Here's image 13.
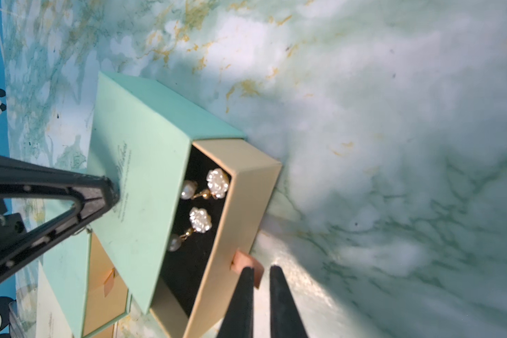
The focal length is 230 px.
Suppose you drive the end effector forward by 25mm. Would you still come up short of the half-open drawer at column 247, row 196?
Nope
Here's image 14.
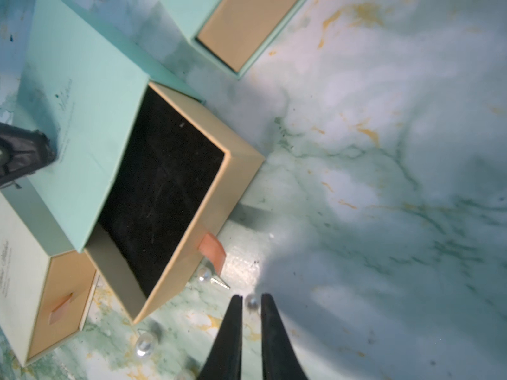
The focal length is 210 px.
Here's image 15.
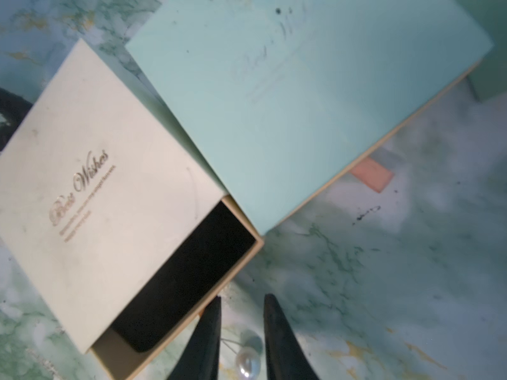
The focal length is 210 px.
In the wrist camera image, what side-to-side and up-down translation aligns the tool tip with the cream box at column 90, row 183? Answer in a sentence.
Move 66mm to the left and 46mm up.
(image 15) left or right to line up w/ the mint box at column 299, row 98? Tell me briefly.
The mint box at column 299, row 98? right.
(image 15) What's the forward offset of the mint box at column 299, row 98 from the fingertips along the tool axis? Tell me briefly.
Around 20mm to go.
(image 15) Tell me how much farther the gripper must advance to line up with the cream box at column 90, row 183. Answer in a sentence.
That'd be 22mm.
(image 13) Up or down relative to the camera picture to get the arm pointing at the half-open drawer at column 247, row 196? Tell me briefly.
Looks like up.
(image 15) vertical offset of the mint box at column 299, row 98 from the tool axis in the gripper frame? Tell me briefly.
80mm up.
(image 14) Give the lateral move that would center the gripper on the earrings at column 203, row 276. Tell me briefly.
Something like 22mm to the left.
